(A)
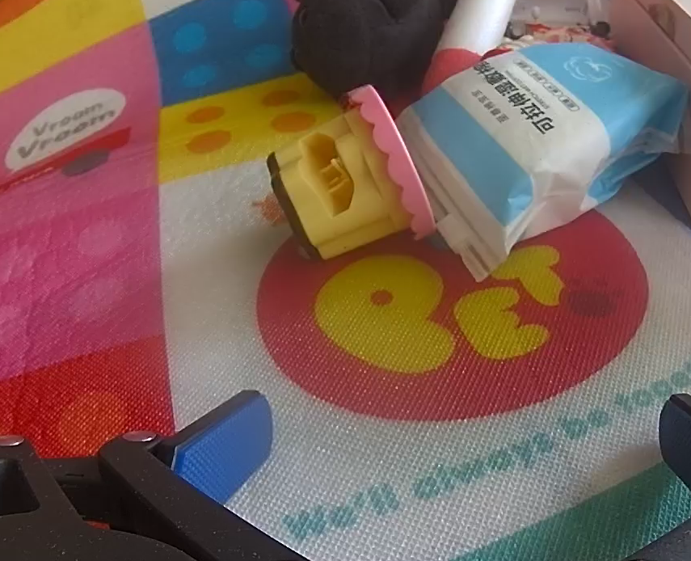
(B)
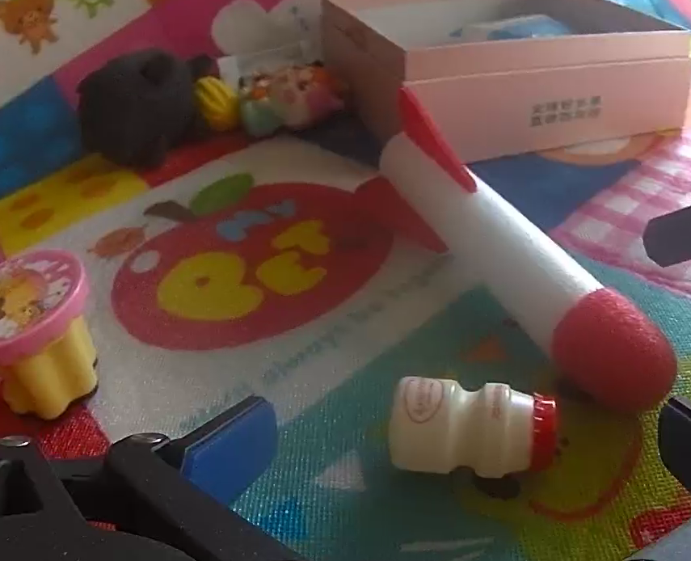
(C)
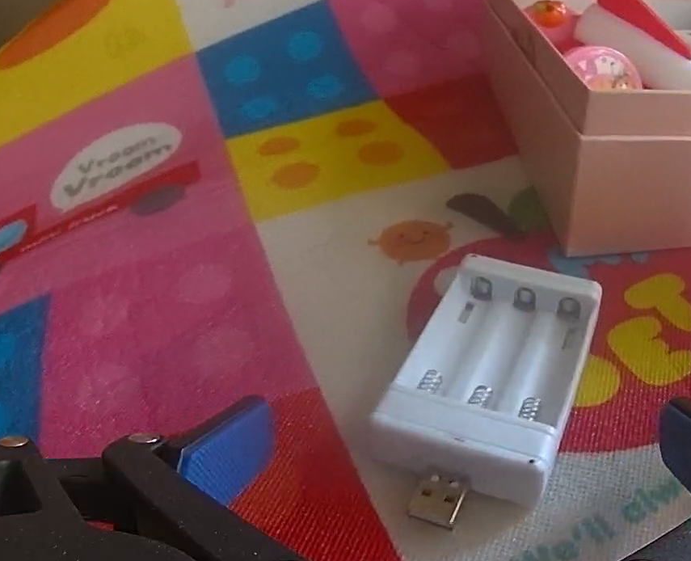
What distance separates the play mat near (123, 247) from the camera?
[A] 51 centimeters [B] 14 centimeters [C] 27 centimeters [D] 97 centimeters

[C] 27 centimeters

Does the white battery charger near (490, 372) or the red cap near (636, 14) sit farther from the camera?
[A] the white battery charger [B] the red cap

[B] the red cap

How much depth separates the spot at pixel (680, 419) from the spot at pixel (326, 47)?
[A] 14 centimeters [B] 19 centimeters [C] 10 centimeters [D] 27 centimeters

[D] 27 centimeters

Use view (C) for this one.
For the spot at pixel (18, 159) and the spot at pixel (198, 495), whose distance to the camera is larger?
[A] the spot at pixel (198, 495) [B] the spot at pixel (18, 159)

[B] the spot at pixel (18, 159)

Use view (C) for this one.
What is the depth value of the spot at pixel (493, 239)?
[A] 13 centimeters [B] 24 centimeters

[B] 24 centimeters

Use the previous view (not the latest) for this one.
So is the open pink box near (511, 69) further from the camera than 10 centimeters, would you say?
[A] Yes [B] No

[A] Yes

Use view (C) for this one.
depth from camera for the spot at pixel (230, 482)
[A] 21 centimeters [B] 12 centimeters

[B] 12 centimeters

